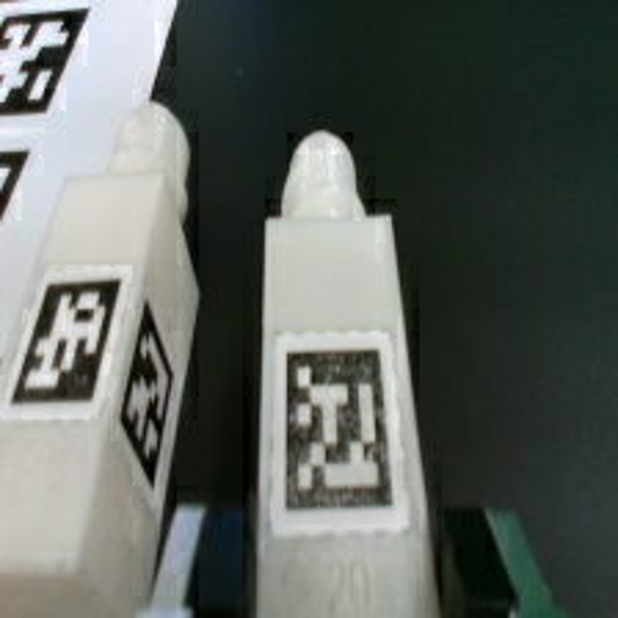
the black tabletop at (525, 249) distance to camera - 13.7cm.
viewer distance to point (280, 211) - 15.5cm.
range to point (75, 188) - 11.7cm.
